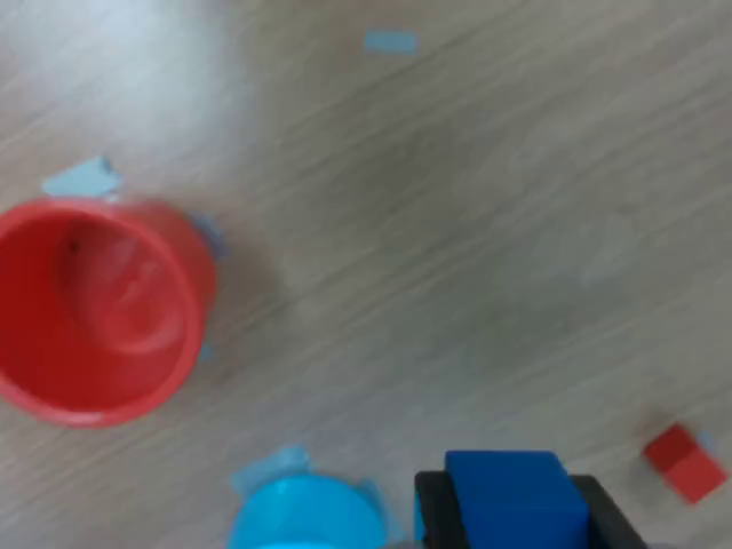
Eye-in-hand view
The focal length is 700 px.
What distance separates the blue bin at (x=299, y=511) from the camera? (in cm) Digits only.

33.2

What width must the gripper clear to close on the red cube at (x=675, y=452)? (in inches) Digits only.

0.9

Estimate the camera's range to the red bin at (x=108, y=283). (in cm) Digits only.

34.0

